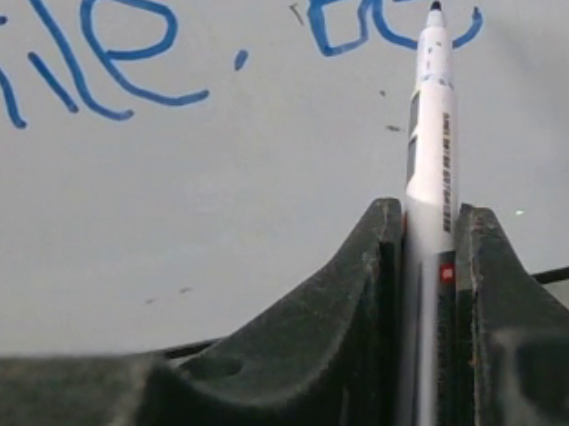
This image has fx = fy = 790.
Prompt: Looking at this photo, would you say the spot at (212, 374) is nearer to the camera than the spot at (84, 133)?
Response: yep

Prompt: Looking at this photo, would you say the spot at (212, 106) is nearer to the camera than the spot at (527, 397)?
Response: nope

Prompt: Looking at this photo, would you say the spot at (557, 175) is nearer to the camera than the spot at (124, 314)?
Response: yep

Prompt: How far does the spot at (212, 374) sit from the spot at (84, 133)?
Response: about 194 mm

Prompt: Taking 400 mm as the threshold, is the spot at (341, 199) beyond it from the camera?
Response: nope

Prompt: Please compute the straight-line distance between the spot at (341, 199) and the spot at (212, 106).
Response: about 53 mm

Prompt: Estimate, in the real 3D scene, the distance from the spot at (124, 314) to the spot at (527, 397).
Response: about 289 mm

